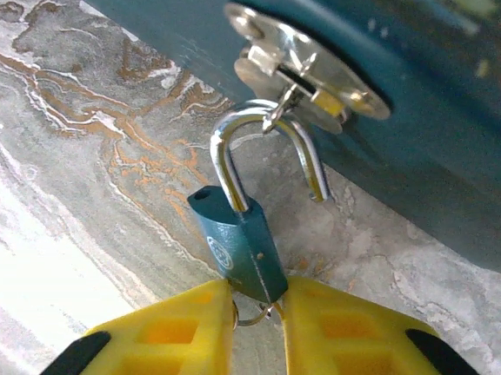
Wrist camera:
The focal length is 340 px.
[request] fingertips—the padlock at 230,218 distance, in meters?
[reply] 0.028 meters in a straight line.
